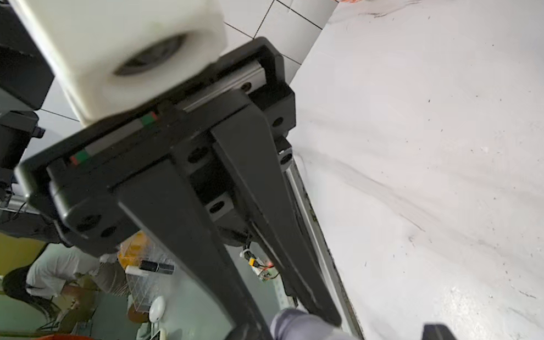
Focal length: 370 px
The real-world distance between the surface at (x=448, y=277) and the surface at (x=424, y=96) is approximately 7.7in.
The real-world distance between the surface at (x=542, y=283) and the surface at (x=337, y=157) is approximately 12.4in.
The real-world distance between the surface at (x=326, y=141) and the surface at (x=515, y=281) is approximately 13.2in.
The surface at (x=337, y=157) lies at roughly 21.1in from the camera.
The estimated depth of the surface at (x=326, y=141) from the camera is 22.4in.
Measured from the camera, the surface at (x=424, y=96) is 16.3in away.
